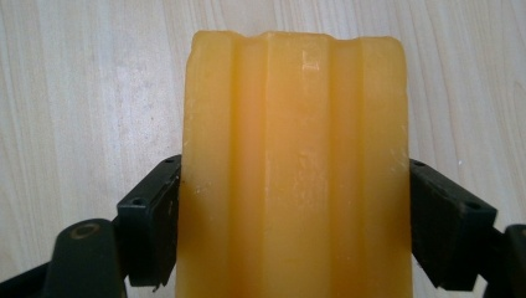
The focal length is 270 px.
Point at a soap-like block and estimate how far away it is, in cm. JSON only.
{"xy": [294, 231], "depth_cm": 7.6}
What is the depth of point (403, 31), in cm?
18.6
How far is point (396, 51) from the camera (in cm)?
8.4
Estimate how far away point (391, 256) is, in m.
0.08
